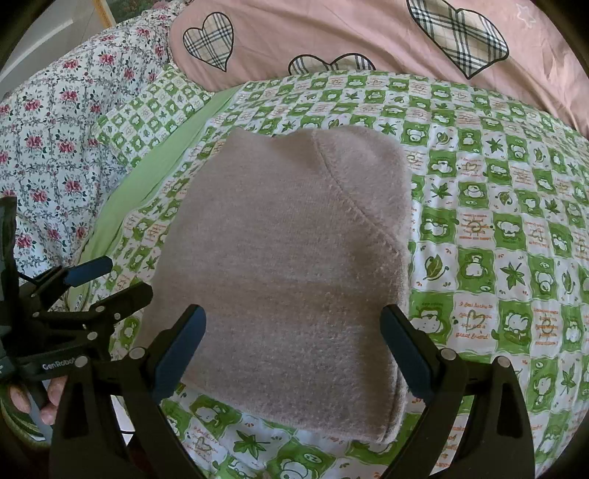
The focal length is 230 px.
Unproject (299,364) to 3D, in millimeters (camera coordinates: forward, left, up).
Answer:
(122, -4, -72)

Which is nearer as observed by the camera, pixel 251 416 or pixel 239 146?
pixel 251 416

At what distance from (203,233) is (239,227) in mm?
33

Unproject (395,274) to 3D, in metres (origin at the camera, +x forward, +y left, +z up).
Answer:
(0.119, -0.058, -0.017)

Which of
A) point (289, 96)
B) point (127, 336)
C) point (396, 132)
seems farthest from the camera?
point (289, 96)

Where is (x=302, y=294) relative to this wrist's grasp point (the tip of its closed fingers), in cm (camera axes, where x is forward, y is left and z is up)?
(0.9, -0.5, 0.5)

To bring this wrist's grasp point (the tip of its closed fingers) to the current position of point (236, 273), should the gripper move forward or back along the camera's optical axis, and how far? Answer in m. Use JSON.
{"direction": "forward", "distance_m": 0.026}

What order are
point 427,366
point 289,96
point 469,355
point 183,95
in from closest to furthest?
point 427,366, point 469,355, point 289,96, point 183,95

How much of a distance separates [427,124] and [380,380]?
0.318m

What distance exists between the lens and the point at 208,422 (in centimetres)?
12.8

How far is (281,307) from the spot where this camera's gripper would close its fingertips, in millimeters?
13

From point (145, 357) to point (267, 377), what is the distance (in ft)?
0.269

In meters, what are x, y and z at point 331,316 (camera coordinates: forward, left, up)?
(0.129, -0.023, -0.043)

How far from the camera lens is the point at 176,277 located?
168 millimetres

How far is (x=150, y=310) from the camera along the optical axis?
0.173 m

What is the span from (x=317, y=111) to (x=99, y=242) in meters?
0.499

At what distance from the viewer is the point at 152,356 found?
0.063 metres

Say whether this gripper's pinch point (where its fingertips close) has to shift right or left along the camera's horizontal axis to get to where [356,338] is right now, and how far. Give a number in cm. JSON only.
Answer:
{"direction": "right", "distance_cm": 3.5}

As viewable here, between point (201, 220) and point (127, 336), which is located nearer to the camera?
point (201, 220)

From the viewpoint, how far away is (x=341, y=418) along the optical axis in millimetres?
98

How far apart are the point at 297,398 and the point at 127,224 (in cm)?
39.4

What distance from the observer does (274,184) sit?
0.190m

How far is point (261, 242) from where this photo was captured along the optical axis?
16.1 centimetres

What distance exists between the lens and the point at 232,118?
42.2cm

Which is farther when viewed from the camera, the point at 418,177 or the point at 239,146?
the point at 239,146

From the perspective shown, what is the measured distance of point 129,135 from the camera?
1.530 ft

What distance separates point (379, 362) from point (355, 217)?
95 millimetres
